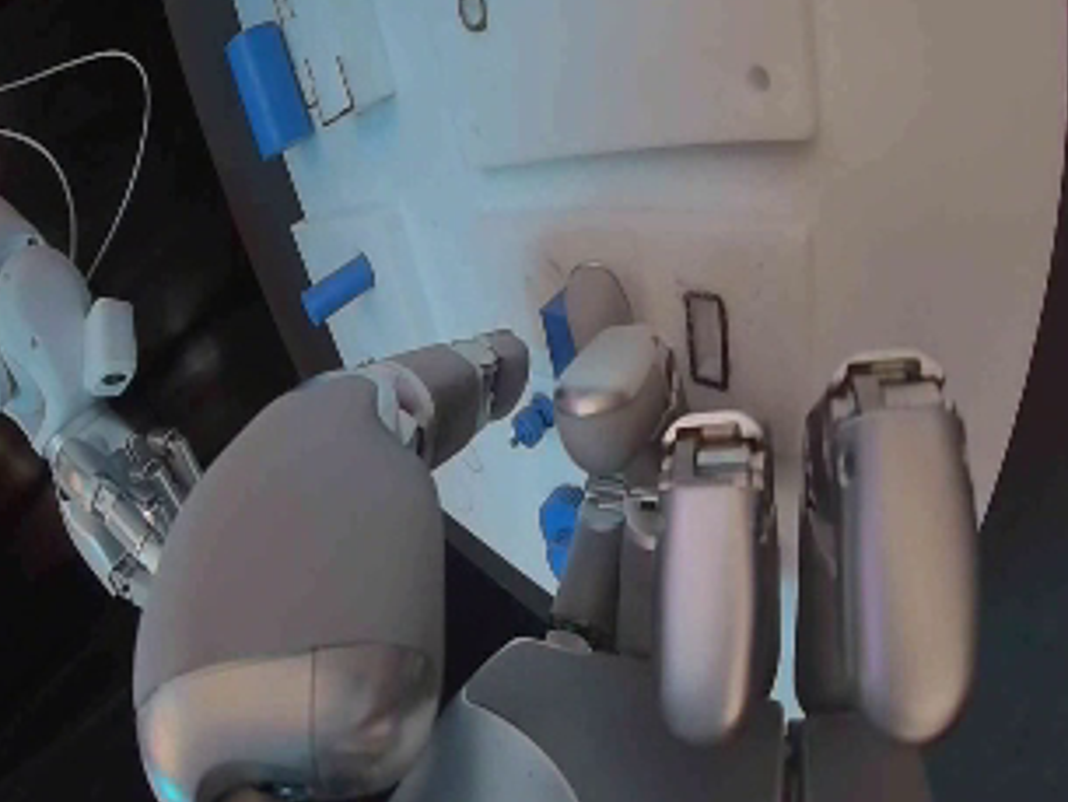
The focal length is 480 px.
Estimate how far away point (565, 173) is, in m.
0.136
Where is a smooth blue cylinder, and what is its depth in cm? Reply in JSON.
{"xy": [264, 82], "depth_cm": 21.0}
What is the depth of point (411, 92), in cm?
16.8
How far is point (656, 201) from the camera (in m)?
0.119
